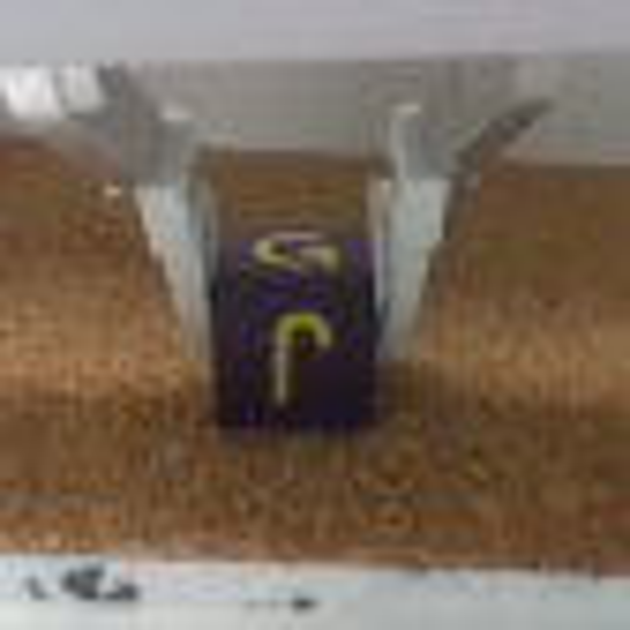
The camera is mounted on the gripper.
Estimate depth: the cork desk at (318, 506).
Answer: 14.3 cm
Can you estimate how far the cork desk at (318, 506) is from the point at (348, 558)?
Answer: 1.3 cm
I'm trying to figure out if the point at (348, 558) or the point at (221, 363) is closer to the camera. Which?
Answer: The point at (348, 558)
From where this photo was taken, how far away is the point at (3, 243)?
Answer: 25.2 cm
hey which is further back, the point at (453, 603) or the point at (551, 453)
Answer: The point at (551, 453)
